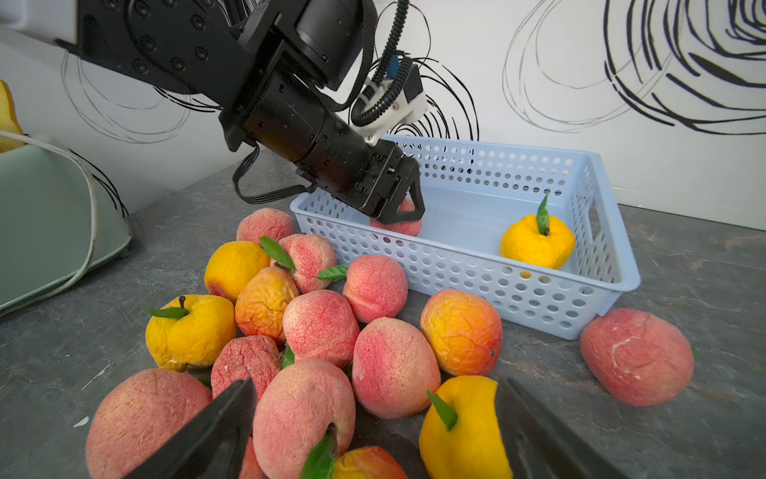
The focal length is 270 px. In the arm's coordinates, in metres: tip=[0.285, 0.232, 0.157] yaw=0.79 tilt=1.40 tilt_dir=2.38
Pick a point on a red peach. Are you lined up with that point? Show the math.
Red peach: pixel (395, 371)
Where the gripper would land if it went straight down: below the picture
Gap right in the picture ≈ 0.003 m
Gap up in the picture ≈ 0.051 m
Picture right, in the arm's axes = (cos(yaw), sin(yaw)) = (cos(0.79), sin(0.79)) = (0.704, 0.710)
Picture up, in the arm's axes = (-sin(yaw), cos(yaw)) = (-0.710, 0.704)
Move = gap right · picture right + gap up · picture up = 0.003 · (0.704, 0.710) + 0.051 · (-0.710, 0.704) = (-0.034, 0.038) m
Target = tip + move = (0.285, 0.232) + (-0.034, 0.038) = (0.251, 0.270) m
Length of the move = √((-0.034)² + 0.038²) = 0.051 m
Lined up (within 0.02 m)? 0.051 ≥ 0.02, so no
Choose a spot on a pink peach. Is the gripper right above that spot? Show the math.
Pink peach: pixel (320, 325)
Where the gripper would land if it went straight down: below the picture
Gap right in the picture ≈ -0.055 m
Gap up in the picture ≈ 0.090 m
Picture right, in the arm's axes = (cos(yaw), sin(yaw)) = (cos(0.79), sin(0.79)) = (0.704, 0.710)
Picture up, in the arm's axes = (-sin(yaw), cos(yaw)) = (-0.710, 0.704)
Move = gap right · picture right + gap up · picture up = -0.055 · (0.704, 0.710) + 0.090 · (-0.710, 0.704) = (-0.103, 0.024) m
Target = tip + move = (0.285, 0.232) + (-0.103, 0.024) = (0.182, 0.256) m
Length of the move = √((-0.103)² + 0.024²) = 0.106 m
Lined up (within 0.02 m)? 0.106 ≥ 0.02, so no
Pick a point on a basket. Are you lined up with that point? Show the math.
Basket: pixel (485, 183)
Where the gripper would land if it went straight down: below the picture
Gap right in the picture ≈ 0.167 m
Gap up in the picture ≈ 0.364 m
Picture right, in the arm's axes = (cos(yaw), sin(yaw)) = (cos(0.79), sin(0.79)) = (0.704, 0.710)
Picture up, in the arm's axes = (-sin(yaw), cos(yaw)) = (-0.710, 0.704)
Move = gap right · picture right + gap up · picture up = 0.167 · (0.704, 0.710) + 0.364 · (-0.710, 0.704) = (-0.141, 0.375) m
Target = tip + move = (0.285, 0.232) + (-0.141, 0.375) = (0.144, 0.607) m
Length of the move = √((-0.141)² + 0.375²) = 0.401 m
Lined up (within 0.02 m)? 0.401 ≥ 0.02, so no
